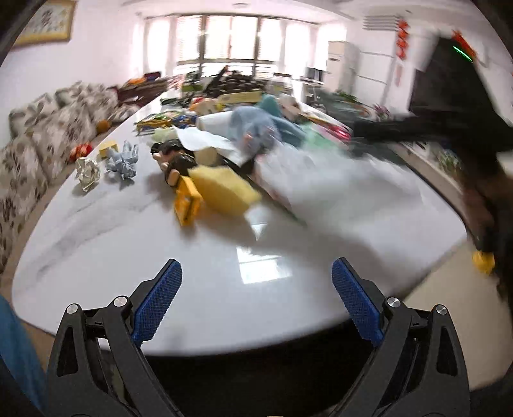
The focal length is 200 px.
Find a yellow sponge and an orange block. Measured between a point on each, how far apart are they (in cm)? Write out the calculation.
Yellow sponge: pixel (221, 189), depth: about 19.1 cm
Orange block: pixel (186, 202), depth: about 18.8 cm
Difference in the image plane: about 3.8 cm
Depth difference = 19.1 - 18.8 = 0.3 cm
Distance = sqrt(difference in the image plane^2 + depth difference^2) = sqrt(3.8^2 + 0.3^2) = 3.8 cm
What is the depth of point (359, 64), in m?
2.427
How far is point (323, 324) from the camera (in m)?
0.126
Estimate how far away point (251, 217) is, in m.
0.208
